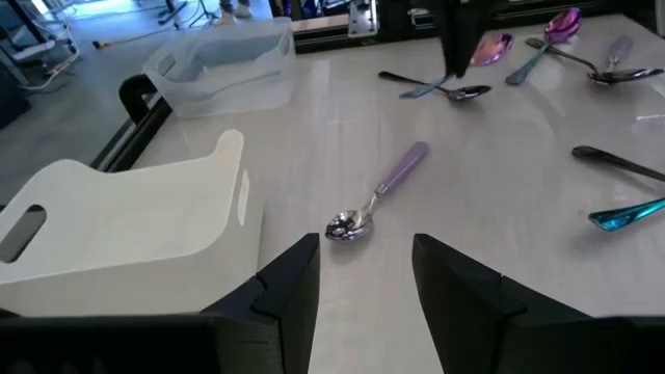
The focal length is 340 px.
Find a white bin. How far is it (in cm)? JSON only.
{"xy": [204, 61], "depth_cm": 57.9}
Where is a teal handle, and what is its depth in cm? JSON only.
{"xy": [610, 219], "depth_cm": 25.8}
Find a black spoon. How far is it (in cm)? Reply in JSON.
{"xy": [462, 94], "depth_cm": 42.3}
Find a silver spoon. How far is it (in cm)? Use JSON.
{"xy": [351, 223], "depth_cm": 30.4}
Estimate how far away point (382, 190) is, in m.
0.333
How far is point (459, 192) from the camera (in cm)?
32.3
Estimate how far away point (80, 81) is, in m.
3.114
